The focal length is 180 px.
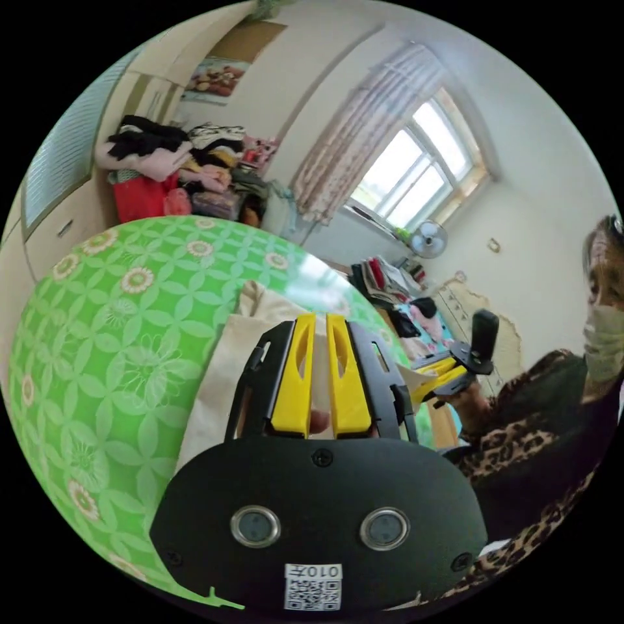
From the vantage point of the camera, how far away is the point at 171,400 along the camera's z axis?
0.686 ft

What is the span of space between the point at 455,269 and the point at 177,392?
3.786 m

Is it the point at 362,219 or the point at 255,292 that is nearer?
the point at 255,292

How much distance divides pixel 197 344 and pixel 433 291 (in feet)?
11.792

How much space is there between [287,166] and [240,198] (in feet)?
2.244

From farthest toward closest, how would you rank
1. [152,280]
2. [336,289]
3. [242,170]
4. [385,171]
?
[385,171] > [242,170] > [336,289] > [152,280]

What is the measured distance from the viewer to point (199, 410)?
0.684 ft

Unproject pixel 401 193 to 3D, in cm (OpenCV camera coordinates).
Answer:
(140.2, -200.3, 233.2)

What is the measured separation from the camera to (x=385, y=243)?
9.173 ft

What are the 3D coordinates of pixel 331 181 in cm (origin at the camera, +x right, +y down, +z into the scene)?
(17.6, -139.9, 155.5)

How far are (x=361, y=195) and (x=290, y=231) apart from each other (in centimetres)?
148.5

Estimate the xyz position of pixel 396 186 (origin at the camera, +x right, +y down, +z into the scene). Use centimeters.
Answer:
(131.3, -209.7, 230.0)

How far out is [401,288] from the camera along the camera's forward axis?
138.1cm

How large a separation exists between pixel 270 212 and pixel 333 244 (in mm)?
1270

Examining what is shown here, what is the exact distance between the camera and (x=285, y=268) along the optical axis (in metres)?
0.582

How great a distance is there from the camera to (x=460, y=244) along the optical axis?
2.510 metres

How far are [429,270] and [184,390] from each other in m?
3.856

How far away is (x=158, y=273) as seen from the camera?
0.316 m

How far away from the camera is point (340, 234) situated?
245.3 cm

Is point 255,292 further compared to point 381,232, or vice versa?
point 381,232

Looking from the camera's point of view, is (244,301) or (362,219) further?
(362,219)

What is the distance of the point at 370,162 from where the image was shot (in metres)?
1.524

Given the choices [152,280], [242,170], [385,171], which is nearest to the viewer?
[152,280]
